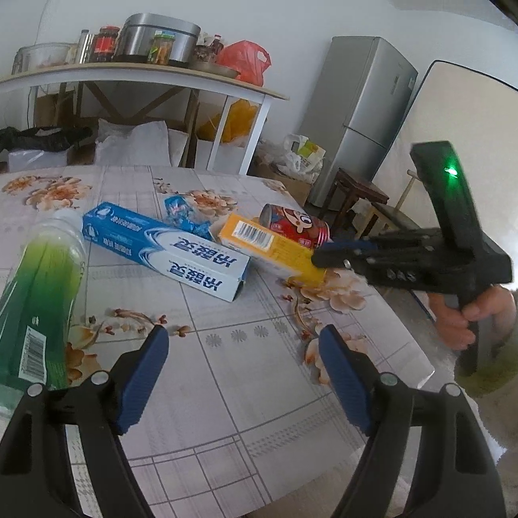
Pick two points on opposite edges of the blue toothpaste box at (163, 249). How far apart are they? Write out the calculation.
Physical size ≈ 5.2 cm
Edges: (155, 271), (172, 226)
Size in pixels = √((172 - 155)² + (271 - 226)²) = 48 px
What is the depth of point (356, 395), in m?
0.071
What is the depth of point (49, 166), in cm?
67.8
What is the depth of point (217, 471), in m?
0.121
